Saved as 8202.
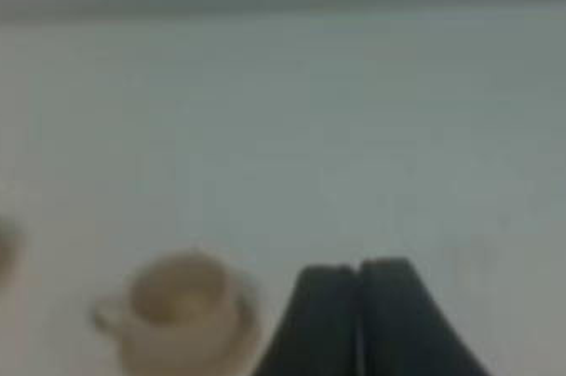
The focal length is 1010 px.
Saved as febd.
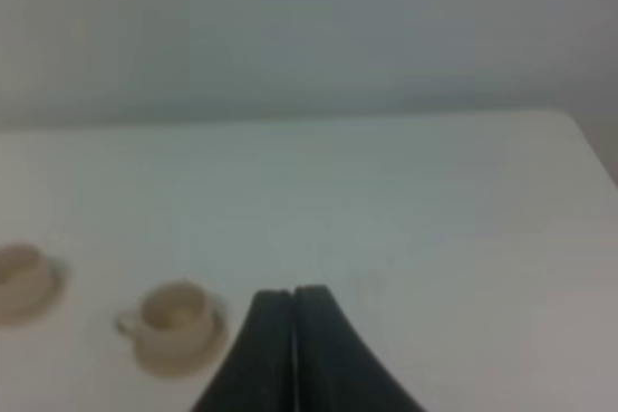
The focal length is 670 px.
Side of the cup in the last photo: left.
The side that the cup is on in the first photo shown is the left.
